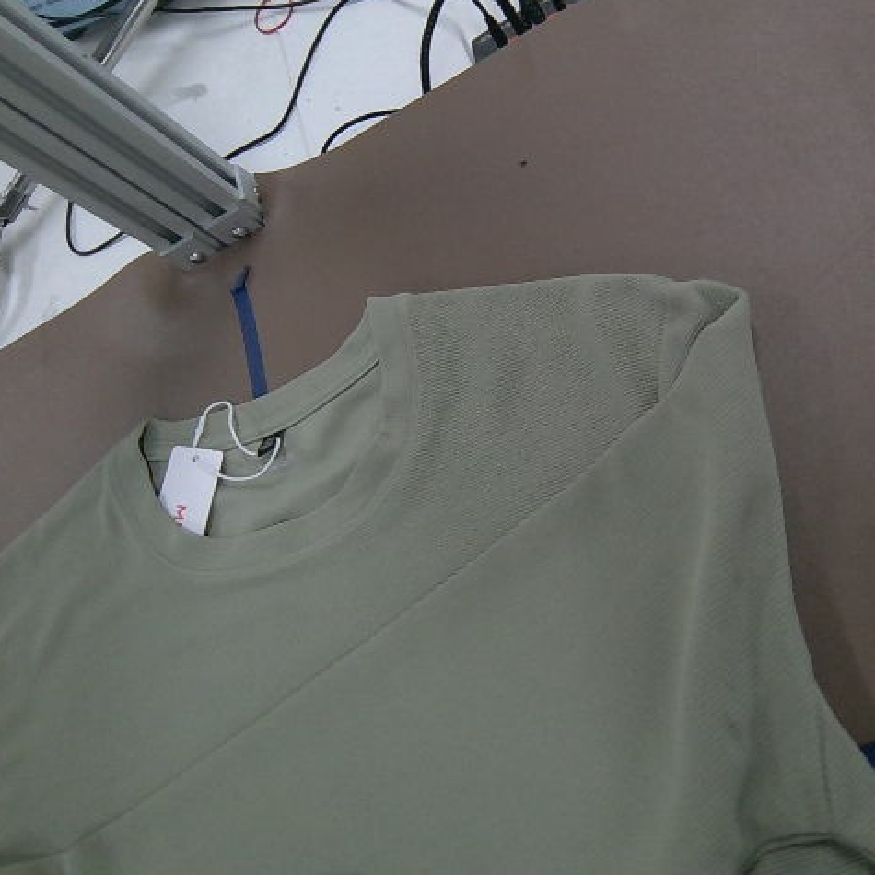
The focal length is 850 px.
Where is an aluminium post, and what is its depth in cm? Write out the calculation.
Location: (111, 140)
Edge pixels: (50, 188), (127, 85)
Apparent size = sqrt((127 - 50)^2 + (188 - 85)^2) = 129 px
Actual size ≈ 6.8 cm
Distance = focal length * actual size / apparent size = 850 * 6.8 / 129 = 44.8 cm
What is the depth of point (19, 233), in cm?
78.2
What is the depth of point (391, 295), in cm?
46.3
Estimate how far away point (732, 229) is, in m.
0.398
